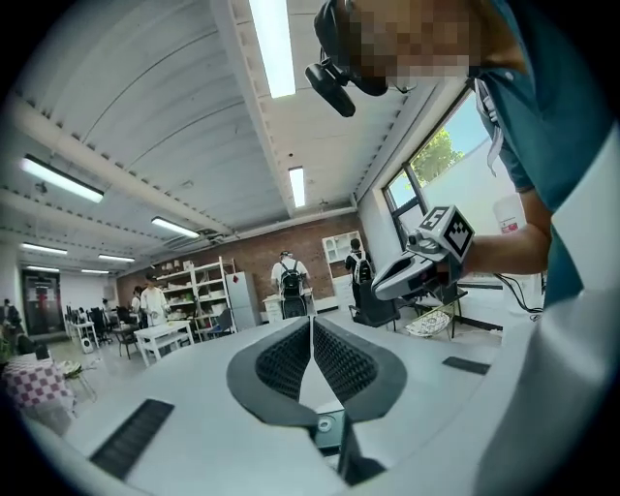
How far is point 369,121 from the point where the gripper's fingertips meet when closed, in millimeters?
1764

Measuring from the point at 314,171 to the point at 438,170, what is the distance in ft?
5.040

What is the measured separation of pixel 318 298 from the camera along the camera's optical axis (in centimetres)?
288.0

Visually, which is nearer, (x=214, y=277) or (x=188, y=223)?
(x=188, y=223)

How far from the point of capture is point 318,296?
288.6cm

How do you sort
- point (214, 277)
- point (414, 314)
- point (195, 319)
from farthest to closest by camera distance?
point (214, 277), point (195, 319), point (414, 314)

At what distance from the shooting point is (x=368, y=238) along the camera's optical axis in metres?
2.966

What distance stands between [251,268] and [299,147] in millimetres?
2389

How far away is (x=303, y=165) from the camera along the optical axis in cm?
167.9

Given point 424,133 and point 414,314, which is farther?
point 414,314

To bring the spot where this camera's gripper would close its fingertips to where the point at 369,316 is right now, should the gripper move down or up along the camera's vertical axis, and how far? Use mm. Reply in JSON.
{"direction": "down", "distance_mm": 560}

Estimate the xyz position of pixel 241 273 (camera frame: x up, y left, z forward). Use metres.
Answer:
(-0.462, 1.211, 2.440)

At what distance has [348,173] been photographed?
2.074 metres

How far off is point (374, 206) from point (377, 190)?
0.293 metres

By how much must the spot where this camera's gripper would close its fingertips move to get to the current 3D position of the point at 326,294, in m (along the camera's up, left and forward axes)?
(-0.894, -0.334, 2.790)

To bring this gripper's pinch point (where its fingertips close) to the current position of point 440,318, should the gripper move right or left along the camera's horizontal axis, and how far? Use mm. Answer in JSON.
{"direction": "right", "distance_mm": 919}

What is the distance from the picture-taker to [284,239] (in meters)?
2.985

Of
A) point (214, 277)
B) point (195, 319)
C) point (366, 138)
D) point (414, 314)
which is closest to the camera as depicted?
point (366, 138)

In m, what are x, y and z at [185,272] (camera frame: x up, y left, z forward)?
(-0.503, 2.492, 2.399)

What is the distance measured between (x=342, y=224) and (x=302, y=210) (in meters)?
0.889

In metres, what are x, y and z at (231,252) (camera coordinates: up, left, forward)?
(-0.101, 1.685, 2.908)

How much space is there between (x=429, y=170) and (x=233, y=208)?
2.867 m

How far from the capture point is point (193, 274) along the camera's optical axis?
7.863 ft

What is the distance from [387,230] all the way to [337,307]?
5.841ft

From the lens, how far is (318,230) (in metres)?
3.037

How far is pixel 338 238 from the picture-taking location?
2.931 meters

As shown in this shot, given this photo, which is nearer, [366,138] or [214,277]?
[366,138]
